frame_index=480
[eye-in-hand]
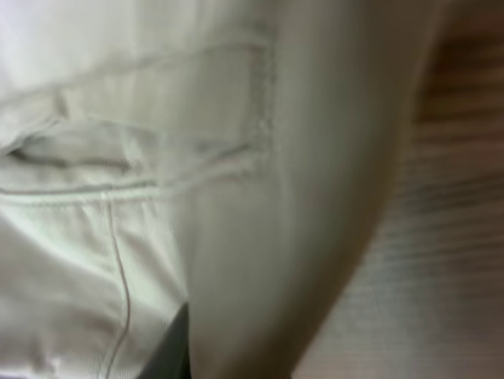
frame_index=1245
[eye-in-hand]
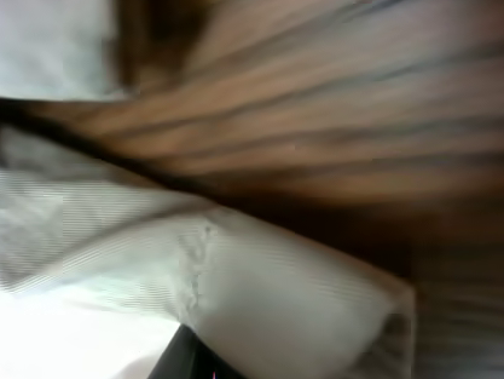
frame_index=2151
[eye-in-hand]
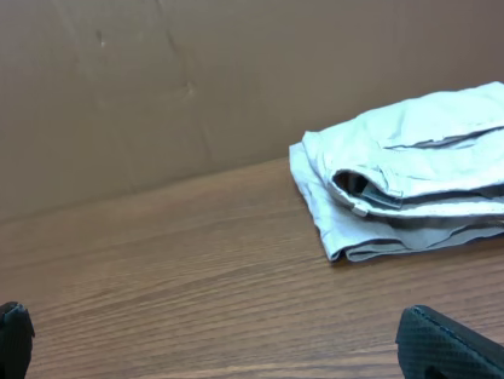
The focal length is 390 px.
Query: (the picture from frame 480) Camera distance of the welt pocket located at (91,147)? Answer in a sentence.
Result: The welt pocket located at (91,147) appears at a camera distance of 0.145 m.
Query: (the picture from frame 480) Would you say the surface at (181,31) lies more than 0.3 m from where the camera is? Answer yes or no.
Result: no
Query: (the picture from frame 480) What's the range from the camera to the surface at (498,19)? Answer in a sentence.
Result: The camera is separated from the surface at (498,19) by 0.094 m.
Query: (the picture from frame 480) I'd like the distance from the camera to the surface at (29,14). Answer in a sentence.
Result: The camera's distance to the surface at (29,14) comes out to 0.132 m.
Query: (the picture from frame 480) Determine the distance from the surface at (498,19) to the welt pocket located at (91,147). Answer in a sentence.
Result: The estimated distance from the welt pocket located at (91,147) to the surface at (498,19) is 0.130 m.
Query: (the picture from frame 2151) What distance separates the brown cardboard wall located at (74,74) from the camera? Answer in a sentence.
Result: Measured from the camera, the brown cardboard wall located at (74,74) is 0.580 m away.
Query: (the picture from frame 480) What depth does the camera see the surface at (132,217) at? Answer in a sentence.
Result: The range from the camera to the surface at (132,217) is 0.150 m.
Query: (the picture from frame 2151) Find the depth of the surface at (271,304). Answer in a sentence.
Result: The range from the camera to the surface at (271,304) is 0.363 m.
